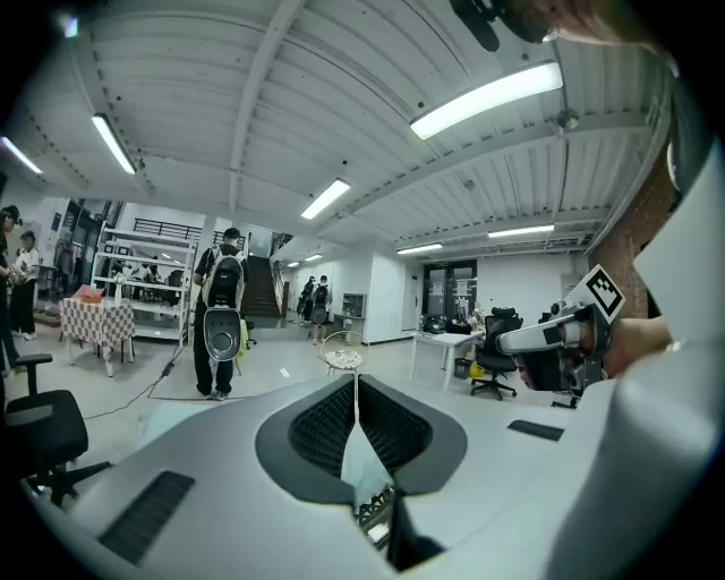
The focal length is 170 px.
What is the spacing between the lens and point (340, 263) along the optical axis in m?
5.38

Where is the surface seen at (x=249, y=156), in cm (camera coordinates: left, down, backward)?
(147.5, -182.4, -173.8)

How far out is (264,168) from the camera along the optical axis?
6.574 feet

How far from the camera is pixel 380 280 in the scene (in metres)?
4.51

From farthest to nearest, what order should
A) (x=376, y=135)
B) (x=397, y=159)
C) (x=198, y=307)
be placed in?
(x=397, y=159) → (x=376, y=135) → (x=198, y=307)

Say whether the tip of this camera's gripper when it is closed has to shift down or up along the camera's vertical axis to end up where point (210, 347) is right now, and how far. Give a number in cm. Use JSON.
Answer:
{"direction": "down", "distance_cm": 43.3}

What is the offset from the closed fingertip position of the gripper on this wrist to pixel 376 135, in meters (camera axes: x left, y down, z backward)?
(-0.195, -1.747, -1.367)

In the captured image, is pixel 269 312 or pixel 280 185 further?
pixel 269 312

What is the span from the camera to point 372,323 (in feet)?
14.15

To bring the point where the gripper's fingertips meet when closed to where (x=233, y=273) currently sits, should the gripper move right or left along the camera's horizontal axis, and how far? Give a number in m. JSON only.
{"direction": "left", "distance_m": 1.094}

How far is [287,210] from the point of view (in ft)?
10.87

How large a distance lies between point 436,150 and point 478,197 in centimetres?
124.4

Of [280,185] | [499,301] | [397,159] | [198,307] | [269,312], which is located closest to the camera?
[198,307]

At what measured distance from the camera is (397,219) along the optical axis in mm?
3394

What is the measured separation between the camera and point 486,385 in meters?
1.83

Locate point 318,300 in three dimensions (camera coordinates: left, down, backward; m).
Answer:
(0.978, 0.261, -4.194)

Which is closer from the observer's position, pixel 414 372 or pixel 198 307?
pixel 198 307

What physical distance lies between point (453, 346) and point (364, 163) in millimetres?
2505

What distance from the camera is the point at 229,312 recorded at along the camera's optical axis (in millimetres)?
1286

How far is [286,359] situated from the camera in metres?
2.69

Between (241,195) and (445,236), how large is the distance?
4.38 meters

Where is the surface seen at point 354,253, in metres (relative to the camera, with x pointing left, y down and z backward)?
(0.120, -1.091, -4.929)

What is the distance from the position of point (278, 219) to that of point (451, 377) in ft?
15.88

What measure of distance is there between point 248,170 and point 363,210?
196.2 cm

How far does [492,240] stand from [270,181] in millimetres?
4839

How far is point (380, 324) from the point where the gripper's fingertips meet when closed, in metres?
4.50

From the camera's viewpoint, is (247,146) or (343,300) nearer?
(247,146)
